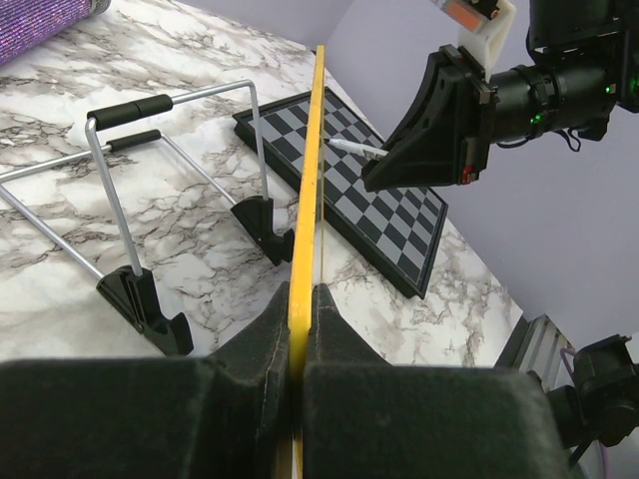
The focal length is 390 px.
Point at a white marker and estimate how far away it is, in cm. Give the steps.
Pixel: (371, 154)
Endpoints: (328, 140), (383, 156)
Size in pixels = sqrt((383 - 328)**2 + (156 - 140)**2) = 57 px
True size ~ 5.1 cm
Distance = focal length * true size / size in pixels = 390 * 5.1 / 57 = 34.9 cm
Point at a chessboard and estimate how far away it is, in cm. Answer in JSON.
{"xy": [393, 225], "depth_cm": 54.2}
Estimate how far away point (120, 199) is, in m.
0.32
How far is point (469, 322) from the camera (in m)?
0.56
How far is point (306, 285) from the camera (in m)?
0.11
